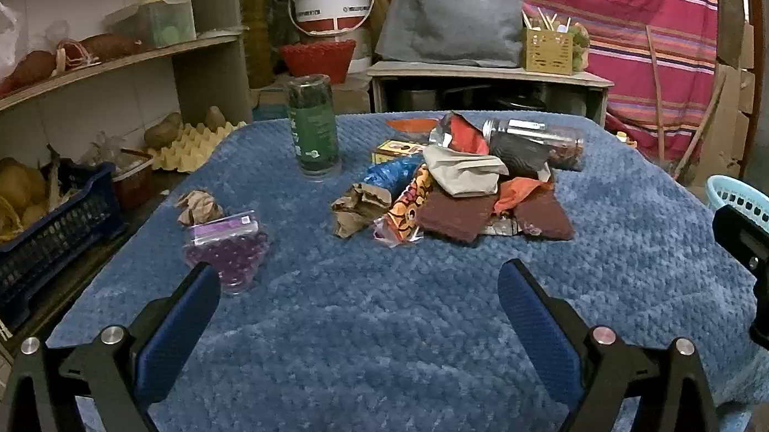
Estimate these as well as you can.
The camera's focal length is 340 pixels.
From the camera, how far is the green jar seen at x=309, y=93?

Roughly 388 millimetres from the viewpoint.

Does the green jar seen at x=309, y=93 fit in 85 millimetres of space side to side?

yes

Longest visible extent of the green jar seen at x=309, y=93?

That's around 131 millimetres.

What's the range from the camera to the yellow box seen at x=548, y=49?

It's roughly 848 millimetres from the lens.

